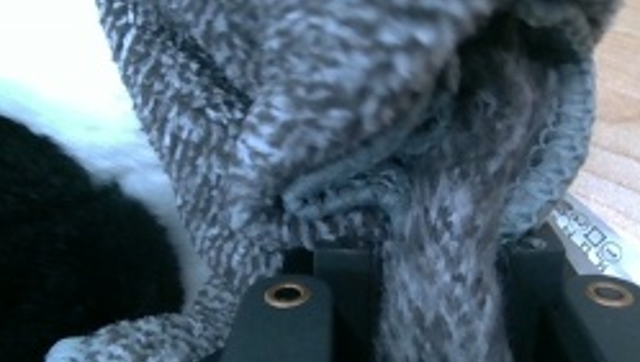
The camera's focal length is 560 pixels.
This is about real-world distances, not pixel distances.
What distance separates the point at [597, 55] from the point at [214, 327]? Around 12 centimetres.
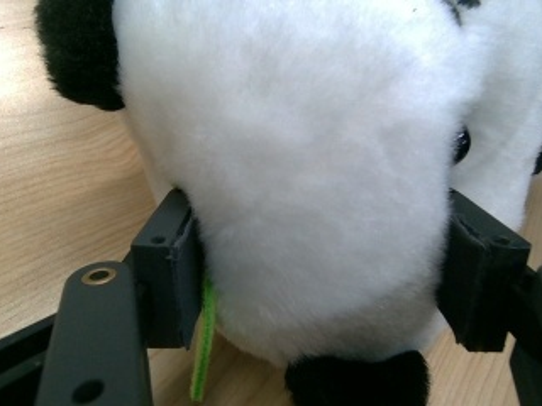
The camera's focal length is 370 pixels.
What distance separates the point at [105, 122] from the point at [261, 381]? Around 12 centimetres.
